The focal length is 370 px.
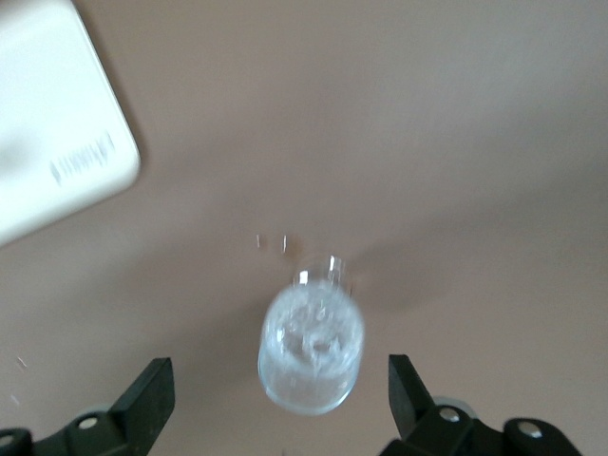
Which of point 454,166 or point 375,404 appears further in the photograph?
point 375,404

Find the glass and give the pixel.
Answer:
[312, 352]

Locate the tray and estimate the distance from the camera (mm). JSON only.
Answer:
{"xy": [47, 114], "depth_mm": 421}

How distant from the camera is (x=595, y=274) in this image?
0.39 metres

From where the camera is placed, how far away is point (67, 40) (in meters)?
0.41

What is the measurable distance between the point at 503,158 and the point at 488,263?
0.372ft

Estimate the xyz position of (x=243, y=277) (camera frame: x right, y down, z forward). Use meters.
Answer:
(-0.073, 0.056, 0.427)

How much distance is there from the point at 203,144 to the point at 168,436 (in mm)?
365

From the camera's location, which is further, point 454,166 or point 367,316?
point 367,316

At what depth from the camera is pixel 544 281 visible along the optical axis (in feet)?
1.30

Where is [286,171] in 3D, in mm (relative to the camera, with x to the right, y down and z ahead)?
(-22, -64, 407)

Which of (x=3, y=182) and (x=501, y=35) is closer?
(x=501, y=35)

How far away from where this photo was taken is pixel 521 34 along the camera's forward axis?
36.8 cm

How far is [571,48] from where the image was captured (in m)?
0.36

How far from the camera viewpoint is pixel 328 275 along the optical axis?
1.366 feet

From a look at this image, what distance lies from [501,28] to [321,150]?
0.22 metres

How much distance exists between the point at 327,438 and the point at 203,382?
164mm

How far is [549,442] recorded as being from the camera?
0.09 meters

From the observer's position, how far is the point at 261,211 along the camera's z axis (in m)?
0.41
